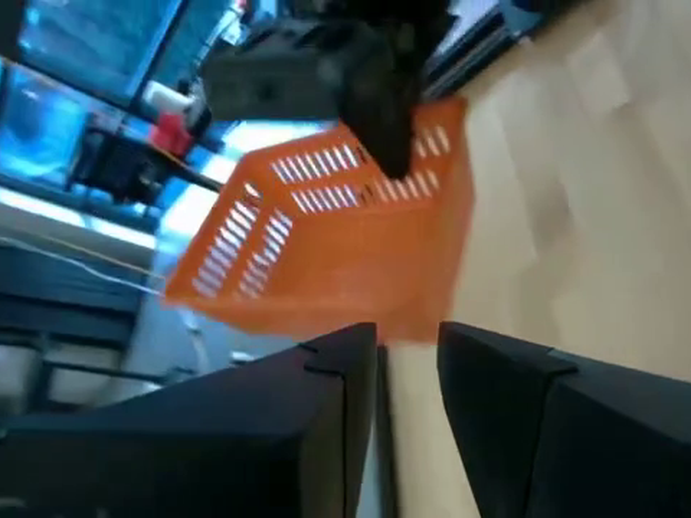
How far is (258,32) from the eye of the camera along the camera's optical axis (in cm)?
14.8

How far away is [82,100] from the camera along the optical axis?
3.046m

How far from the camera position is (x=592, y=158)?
1.545 ft

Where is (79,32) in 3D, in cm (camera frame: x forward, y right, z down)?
(290.8, -162.2, -138.7)

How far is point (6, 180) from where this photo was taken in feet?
11.144

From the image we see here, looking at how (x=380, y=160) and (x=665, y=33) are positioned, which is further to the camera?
(x=665, y=33)

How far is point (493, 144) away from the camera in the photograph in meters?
0.593

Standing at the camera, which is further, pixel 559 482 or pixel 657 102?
pixel 657 102

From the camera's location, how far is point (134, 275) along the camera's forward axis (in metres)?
3.937

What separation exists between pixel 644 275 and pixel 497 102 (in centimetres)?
31.4

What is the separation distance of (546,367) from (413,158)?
0.204m

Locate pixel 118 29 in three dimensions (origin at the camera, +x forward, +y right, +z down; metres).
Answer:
(2.921, -1.394, -1.415)

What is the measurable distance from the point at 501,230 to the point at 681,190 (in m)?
0.185

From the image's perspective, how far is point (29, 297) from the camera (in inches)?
138.01

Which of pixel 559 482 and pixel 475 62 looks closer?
pixel 559 482

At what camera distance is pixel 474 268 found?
0.553 meters

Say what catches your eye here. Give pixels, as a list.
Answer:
- lifted basket (331, 246)

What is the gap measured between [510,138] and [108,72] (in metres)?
3.215
